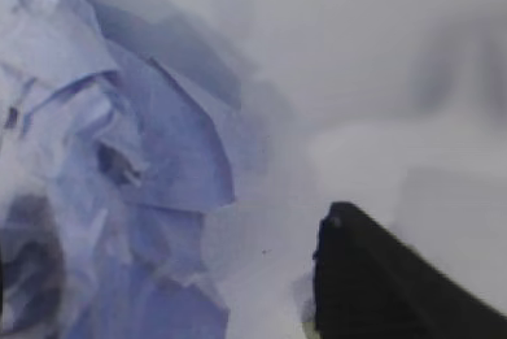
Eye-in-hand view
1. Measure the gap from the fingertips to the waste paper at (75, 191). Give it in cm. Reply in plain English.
2.6 cm in a straight line.
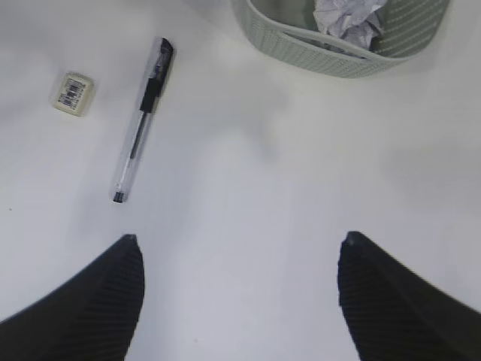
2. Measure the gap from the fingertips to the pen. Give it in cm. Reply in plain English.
23.4 cm in a straight line.
